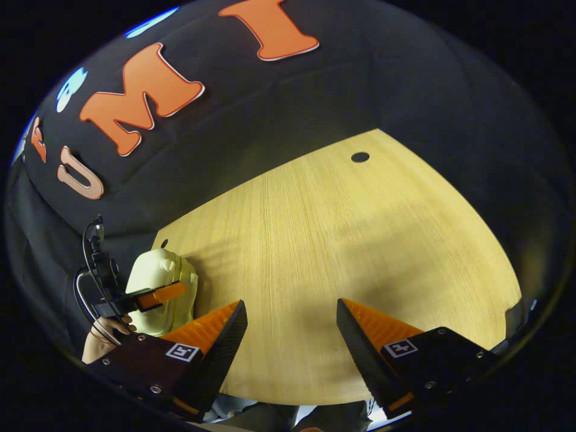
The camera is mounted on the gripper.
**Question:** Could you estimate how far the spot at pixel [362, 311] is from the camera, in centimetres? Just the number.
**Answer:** 11.6

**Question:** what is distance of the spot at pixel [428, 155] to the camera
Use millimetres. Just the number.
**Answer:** 546

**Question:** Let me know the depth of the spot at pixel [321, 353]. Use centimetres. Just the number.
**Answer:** 23.0

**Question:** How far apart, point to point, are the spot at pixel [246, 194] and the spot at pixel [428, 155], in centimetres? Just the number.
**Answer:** 68.5

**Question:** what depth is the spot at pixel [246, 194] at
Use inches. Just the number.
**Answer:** 23.6

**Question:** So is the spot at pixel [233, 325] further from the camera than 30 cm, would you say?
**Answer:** no

